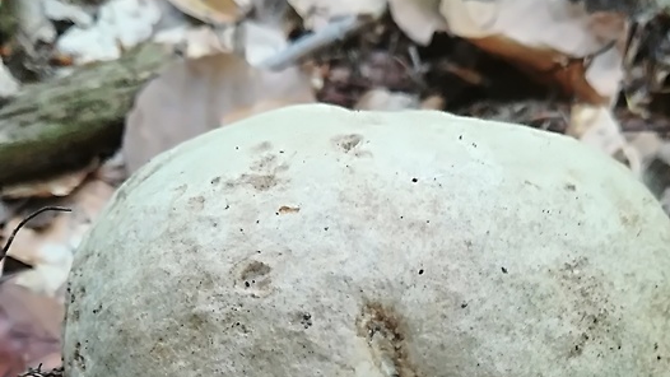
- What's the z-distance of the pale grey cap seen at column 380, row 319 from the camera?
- around 24.6 cm
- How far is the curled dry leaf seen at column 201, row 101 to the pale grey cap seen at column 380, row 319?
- around 20.0 cm
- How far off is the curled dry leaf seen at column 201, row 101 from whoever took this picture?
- around 42.1 cm
